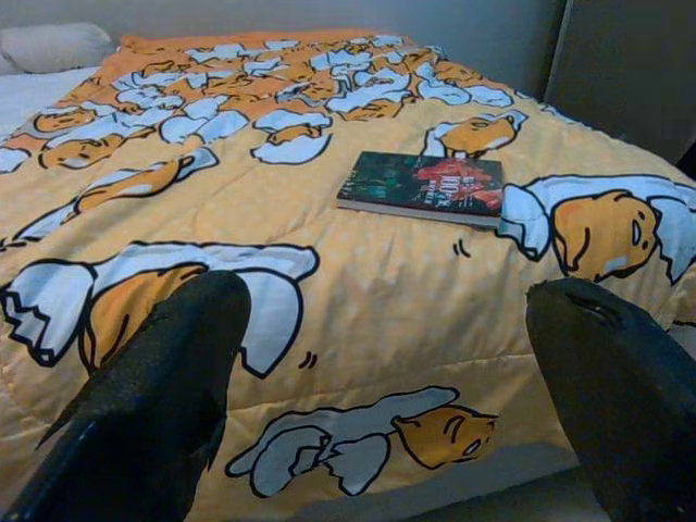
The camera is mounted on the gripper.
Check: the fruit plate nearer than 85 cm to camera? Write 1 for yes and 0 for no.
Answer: I'd need a view that shows the fruit plate, and this one doesn't.
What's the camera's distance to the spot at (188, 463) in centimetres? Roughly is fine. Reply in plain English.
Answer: Maybe 7 cm.
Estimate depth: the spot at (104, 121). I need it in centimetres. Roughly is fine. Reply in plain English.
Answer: The depth is 85 cm.
